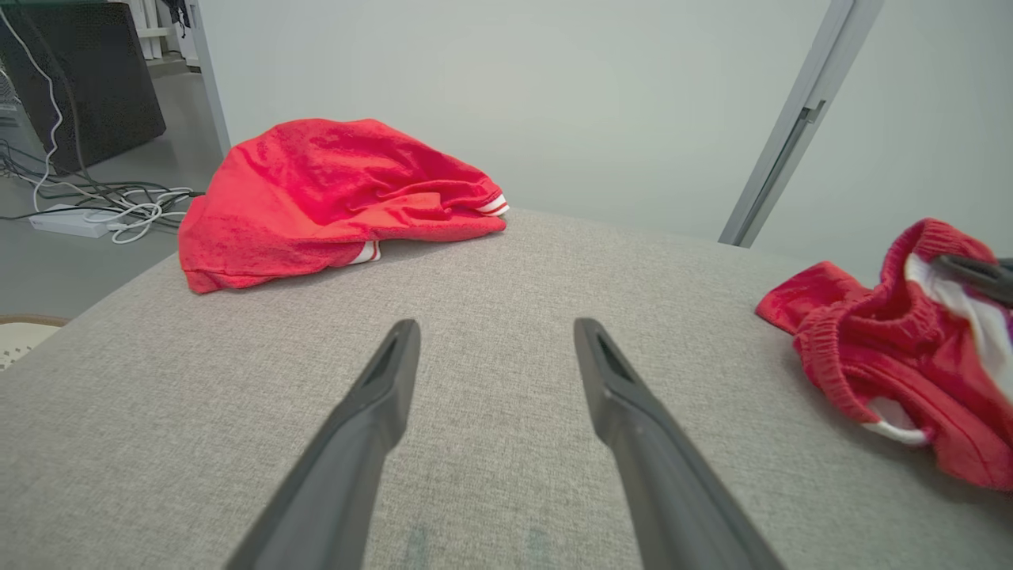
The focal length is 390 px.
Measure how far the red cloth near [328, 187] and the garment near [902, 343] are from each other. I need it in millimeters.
401mm
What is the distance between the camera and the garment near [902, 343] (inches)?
8in
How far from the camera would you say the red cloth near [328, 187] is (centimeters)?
32cm
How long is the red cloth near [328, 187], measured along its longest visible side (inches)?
9in
